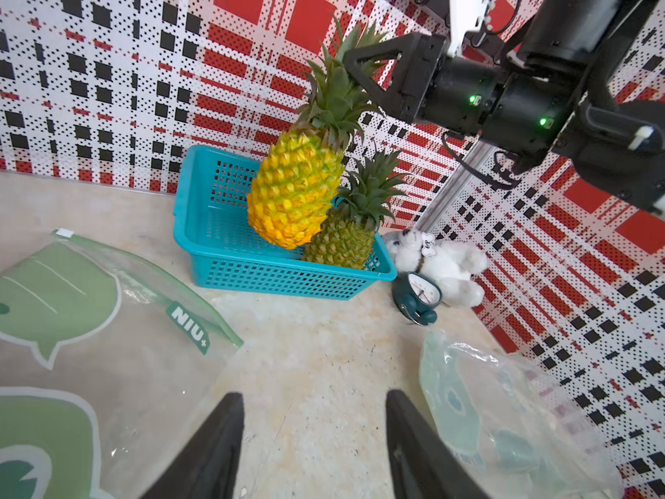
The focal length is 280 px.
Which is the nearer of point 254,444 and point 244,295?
point 254,444

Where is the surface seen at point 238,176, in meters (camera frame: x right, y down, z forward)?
(-0.185, -0.134, 0.537)

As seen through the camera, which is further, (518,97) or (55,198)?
(55,198)

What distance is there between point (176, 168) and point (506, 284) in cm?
82.2

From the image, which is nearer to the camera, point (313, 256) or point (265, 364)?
point (265, 364)

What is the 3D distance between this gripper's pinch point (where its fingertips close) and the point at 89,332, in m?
0.24

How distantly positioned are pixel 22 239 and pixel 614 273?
999 mm

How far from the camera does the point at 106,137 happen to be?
452 mm

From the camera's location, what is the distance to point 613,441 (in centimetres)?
58.8

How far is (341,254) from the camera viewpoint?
1.499 feet

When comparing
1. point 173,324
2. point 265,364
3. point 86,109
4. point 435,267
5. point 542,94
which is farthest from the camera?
point 435,267

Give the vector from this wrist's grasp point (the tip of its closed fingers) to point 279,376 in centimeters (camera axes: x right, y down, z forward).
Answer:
(-6.6, 11.2, 28.3)

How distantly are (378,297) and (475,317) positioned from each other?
0.29 m

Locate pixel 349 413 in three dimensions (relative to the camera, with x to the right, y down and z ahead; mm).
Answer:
(22, 211, 390)

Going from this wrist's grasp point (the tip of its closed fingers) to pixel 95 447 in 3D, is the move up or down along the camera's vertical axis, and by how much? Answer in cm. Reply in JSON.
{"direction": "down", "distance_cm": 8.7}

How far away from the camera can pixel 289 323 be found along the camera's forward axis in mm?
445

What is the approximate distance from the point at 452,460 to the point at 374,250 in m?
0.47

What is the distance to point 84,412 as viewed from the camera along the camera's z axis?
0.20 metres

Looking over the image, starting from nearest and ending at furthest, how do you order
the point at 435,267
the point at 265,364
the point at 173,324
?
1. the point at 173,324
2. the point at 265,364
3. the point at 435,267

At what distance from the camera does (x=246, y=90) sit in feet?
1.61

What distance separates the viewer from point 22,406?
168mm

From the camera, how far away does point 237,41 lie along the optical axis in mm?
435

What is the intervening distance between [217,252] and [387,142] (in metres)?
0.52

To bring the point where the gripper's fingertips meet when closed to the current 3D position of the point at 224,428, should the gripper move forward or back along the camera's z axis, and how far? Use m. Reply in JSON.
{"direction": "back", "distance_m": 0.020}

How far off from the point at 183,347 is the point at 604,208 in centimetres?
80.6

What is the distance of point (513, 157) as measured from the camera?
0.28 meters

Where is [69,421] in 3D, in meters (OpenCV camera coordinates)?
(-0.186, 0.114, 0.185)
